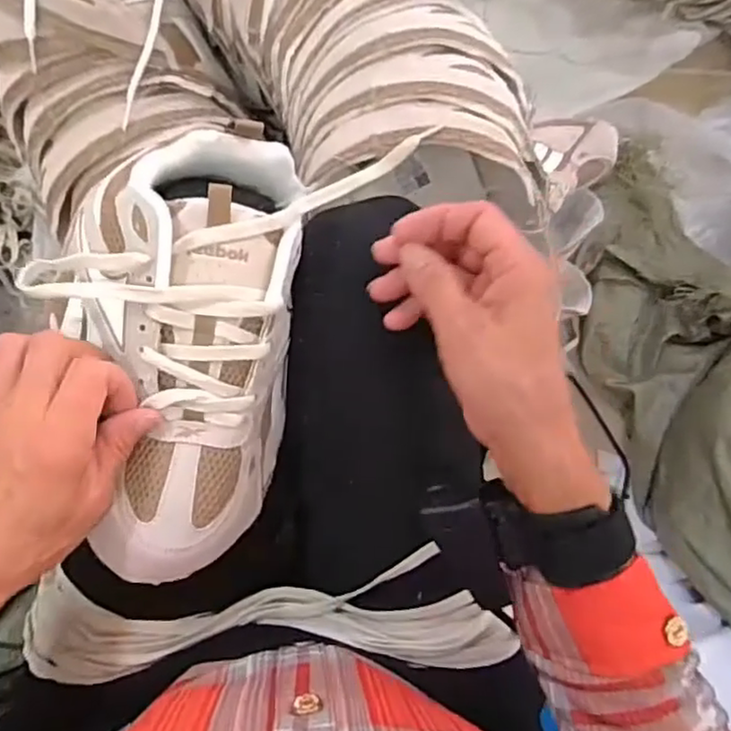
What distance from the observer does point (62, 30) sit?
1.371 ft

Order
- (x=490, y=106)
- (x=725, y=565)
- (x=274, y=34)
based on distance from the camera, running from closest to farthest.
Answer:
(x=490, y=106)
(x=274, y=34)
(x=725, y=565)

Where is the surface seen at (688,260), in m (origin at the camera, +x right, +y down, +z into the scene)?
(0.404, -0.131, 0.811)

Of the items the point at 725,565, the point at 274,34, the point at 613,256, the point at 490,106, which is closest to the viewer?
the point at 490,106

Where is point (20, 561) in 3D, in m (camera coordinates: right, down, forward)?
(-0.155, 0.088, 0.286)

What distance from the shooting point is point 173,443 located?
0.334 meters

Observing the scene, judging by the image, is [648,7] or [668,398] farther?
[648,7]

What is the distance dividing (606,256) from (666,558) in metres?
0.397

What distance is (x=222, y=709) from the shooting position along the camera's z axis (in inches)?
10.46

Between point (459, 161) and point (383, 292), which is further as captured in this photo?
point (459, 161)

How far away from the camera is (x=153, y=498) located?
1.082 ft

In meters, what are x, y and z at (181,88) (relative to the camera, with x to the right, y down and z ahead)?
(-0.129, -0.194, 0.452)

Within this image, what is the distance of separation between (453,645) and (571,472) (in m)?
0.168

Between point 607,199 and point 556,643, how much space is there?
2.186 feet

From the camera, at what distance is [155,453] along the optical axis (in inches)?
13.10

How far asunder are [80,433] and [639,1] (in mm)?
912

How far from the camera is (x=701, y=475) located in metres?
0.706

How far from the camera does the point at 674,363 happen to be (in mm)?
783

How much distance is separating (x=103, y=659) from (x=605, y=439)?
0.676 m

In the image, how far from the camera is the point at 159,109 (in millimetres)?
451

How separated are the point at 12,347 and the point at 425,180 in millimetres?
294

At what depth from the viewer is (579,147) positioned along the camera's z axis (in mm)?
629

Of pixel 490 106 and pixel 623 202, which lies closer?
pixel 490 106
